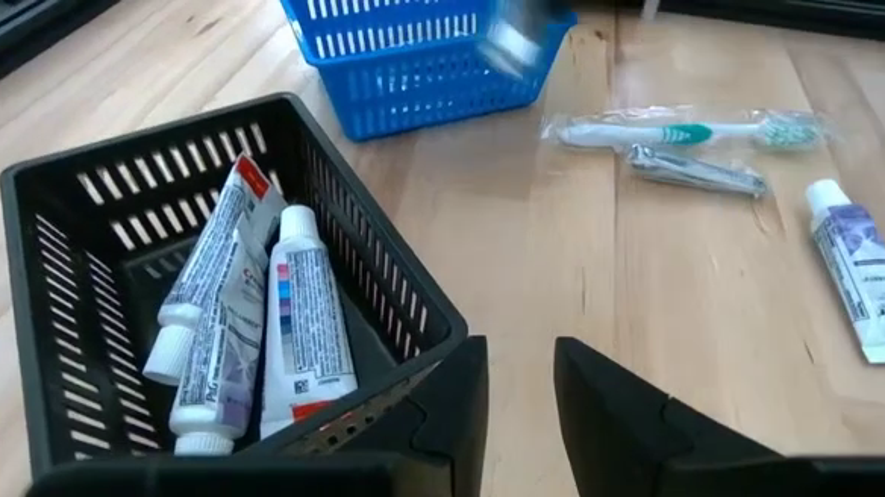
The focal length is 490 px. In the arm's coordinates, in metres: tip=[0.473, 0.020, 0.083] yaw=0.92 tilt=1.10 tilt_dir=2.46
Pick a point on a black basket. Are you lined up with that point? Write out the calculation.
Black basket: at (108, 203)
Where the gripper would land if lowered vertically: (493, 495)
Error right in the picture ≈ -0.162 m
Error up in the picture ≈ 0.100 m
Picture right, in the arm's axes = (cos(yaw), sin(yaw)) = (cos(0.92), sin(0.92)) = (0.606, 0.796)
Picture up, in the arm's axes = (-sin(yaw), cos(yaw)) = (-0.796, 0.606)
Move = error right * picture right + error up * picture up = -0.162 * (0.606, 0.796) + 0.100 * (-0.796, 0.606) = (-0.178, -0.068) m
New position = tip + move = (0.473, 0.020) + (-0.178, -0.068) = (0.295, -0.048) m
Distance to move = sqrt((-0.178)^2 + (-0.068)^2) = 0.191 m
Lined up (within 0.02 m)? 0.191 >= 0.02, so no
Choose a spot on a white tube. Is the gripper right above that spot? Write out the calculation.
White tube: at (311, 378)
Where the gripper would land if lowered vertically: (493, 495)
Error right in the picture ≈ -0.068 m
Error up in the picture ≈ 0.037 m
Picture right, in the arm's axes = (cos(yaw), sin(yaw)) = (cos(0.92), sin(0.92)) = (0.606, 0.796)
Picture up, in the arm's axes = (-sin(yaw), cos(yaw)) = (-0.796, 0.606)
Move = error right * picture right + error up * picture up = -0.068 * (0.606, 0.796) + 0.037 * (-0.796, 0.606) = (-0.071, -0.032) m
New position = tip + move = (0.473, 0.020) + (-0.071, -0.032) = (0.402, -0.012) m
Distance to move = sqrt((-0.071)^2 + (-0.032)^2) = 0.078 m
Lined up (within 0.02 m)? 0.078 >= 0.02, so no
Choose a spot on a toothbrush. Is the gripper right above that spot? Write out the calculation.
Toothbrush: at (782, 134)
Where the gripper would land if lowered vertically: (493, 495)
Error right in the picture ≈ 0.183 m
Error up in the picture ≈ 0.211 m
Picture right, in the arm's axes = (cos(yaw), sin(yaw)) = (cos(0.92), sin(0.92)) = (0.606, 0.796)
Picture up, in the arm's axes = (-sin(yaw), cos(yaw)) = (-0.796, 0.606)
Move = error right * picture right + error up * picture up = 0.183 * (0.606, 0.796) + 0.211 * (-0.796, 0.606) = (-0.057, 0.274) m
New position = tip + move = (0.473, 0.020) + (-0.057, 0.274) = (0.416, 0.294) m
Distance to move = sqrt((-0.057)^2 + 0.274^2) = 0.280 m
Lined up (within 0.02 m)? 0.280 >= 0.02, so no
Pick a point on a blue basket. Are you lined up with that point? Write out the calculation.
Blue basket: at (408, 76)
Where the gripper would land if lowered vertically: (493, 495)
Error right in the picture ≈ -0.045 m
Error up in the picture ≈ 0.197 m
Picture right, in the arm's axes = (cos(yaw), sin(yaw)) = (cos(0.92), sin(0.92)) = (0.606, 0.796)
Picture up, in the arm's axes = (-sin(yaw), cos(yaw)) = (-0.796, 0.606)
Move = error right * picture right + error up * picture up = -0.045 * (0.606, 0.796) + 0.197 * (-0.796, 0.606) = (-0.184, 0.084) m
New position = tip + move = (0.473, 0.020) + (-0.184, 0.084) = (0.289, 0.104) m
Distance to move = sqrt((-0.184)^2 + 0.084^2) = 0.202 m
Lined up (within 0.02 m)? 0.202 >= 0.02, so no
